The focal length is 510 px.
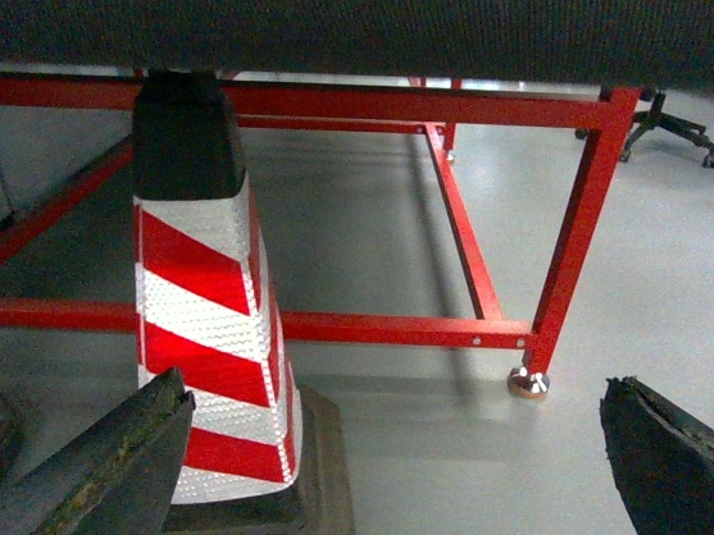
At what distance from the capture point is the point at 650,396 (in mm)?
95

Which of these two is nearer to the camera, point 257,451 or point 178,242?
point 178,242

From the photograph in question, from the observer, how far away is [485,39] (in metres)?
0.117

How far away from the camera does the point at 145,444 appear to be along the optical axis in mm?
80

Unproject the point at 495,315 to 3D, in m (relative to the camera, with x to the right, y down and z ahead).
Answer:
(0.260, 0.091, 0.967)

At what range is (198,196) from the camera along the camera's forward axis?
1.650 feet

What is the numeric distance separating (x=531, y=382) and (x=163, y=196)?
2.517 ft

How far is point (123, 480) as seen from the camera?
0.239 feet

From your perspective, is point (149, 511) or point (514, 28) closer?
point (149, 511)

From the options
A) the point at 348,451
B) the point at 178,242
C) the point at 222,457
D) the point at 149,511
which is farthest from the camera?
the point at 348,451

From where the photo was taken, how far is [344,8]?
4.45 inches

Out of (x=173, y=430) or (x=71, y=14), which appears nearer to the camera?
(x=173, y=430)

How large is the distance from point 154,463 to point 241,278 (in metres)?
0.472

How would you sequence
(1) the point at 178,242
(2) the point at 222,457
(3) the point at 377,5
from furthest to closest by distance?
(2) the point at 222,457 → (1) the point at 178,242 → (3) the point at 377,5

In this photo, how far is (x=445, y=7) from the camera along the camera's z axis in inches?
4.36

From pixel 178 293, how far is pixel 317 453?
16.00 inches

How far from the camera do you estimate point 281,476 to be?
663 mm

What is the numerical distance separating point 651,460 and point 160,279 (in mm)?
515

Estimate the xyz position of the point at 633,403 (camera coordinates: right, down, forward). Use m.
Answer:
(0.051, 0.025, 0.094)

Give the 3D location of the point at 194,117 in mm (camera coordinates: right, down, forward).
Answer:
(-152, -141, 478)

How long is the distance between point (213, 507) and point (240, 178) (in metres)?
0.439

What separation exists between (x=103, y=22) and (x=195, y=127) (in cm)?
37.8

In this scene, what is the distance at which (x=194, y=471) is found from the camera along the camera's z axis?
0.636m
